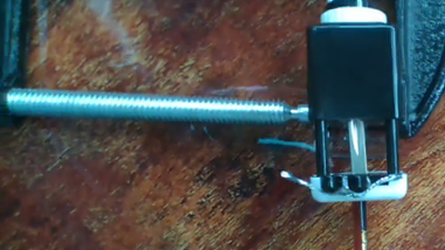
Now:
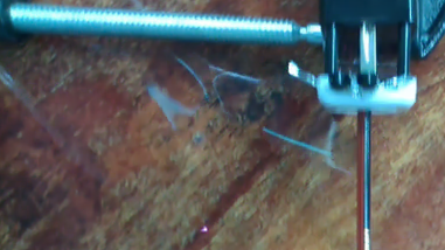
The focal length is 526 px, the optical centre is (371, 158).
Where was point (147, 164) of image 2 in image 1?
[142, 241]
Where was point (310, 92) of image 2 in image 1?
[302, 169]
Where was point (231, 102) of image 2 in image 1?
[224, 178]
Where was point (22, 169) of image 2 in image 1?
[19, 248]
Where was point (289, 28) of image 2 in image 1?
[280, 109]
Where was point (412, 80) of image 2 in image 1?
[402, 176]
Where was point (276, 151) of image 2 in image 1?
[268, 227]
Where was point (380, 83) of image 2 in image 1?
[370, 184]
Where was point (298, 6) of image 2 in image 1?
[289, 83]
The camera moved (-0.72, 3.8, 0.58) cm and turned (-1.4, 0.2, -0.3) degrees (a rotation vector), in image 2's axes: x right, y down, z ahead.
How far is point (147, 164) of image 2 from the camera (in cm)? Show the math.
In image 1: (142, 241)
Lens distortion: small
Corrected for the turn = (142, 241) rotated by (1.4, -0.2, 0.3) degrees = (140, 227)
Disparity in y = 227 − 164 = 63 px
Pixels from centre = 227 − 158 = 69 px
Depth = (focal length × move down − pixels from centre × move ahead) / disparity = (526 × 3.8 − 69 × 0.58) / 63 = (1998.8 − 40.02) / 63 = 1958.78 / 63 = 31.1 cm
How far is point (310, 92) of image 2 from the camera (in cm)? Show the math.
In image 1: (302, 169)
Lens distortion: small
Corrected for the turn = (302, 169) rotated by (1.4, -0.2, 0.3) degrees = (300, 156)
Disparity in y = 156 − 92 = 64 px
Pixels from centre = 156 − 158 = -2 px
Depth = (focal length × move down − pixels from centre × move ahead) / disparity = (526 × 3.8 − (-2) × 0.58) / 64 = (1998.8 − (-1.16)) / 64 = 1999.96 / 64 = 31.2 cm
